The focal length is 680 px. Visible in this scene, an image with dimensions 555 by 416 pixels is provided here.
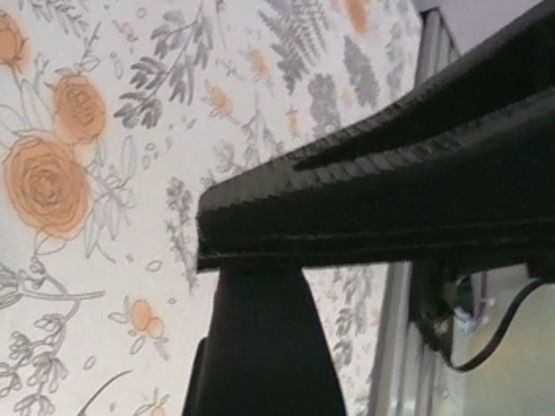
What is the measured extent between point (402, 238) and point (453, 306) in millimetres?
516

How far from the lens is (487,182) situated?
80mm

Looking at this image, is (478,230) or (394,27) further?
(394,27)

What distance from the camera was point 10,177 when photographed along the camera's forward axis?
239mm

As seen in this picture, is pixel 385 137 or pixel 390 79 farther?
pixel 390 79

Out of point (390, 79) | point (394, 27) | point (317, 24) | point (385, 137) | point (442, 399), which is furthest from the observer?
point (394, 27)

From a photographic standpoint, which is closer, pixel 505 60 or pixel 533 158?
pixel 533 158

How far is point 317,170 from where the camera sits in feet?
0.298

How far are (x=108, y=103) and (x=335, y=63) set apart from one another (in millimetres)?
258

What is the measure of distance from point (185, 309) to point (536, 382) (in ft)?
2.064

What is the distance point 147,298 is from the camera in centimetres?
28.4

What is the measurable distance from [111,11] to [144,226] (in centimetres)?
9.8

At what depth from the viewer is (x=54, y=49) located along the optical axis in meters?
0.273

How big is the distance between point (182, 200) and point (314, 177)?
23.6 cm

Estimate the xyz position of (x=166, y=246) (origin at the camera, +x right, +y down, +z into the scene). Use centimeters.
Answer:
(-5.0, 1.8, 30.3)

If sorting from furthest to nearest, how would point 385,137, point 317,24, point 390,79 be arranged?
point 390,79, point 317,24, point 385,137

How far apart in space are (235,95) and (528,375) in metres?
0.567

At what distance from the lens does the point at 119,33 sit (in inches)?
12.18

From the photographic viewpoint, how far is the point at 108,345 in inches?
10.21

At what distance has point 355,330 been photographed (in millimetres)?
446

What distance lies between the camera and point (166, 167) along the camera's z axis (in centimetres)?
31.7

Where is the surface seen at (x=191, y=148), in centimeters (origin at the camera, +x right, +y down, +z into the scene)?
(-4.3, -2.8, 33.6)

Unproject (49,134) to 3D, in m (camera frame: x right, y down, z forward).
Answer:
(-0.087, -0.028, 0.260)
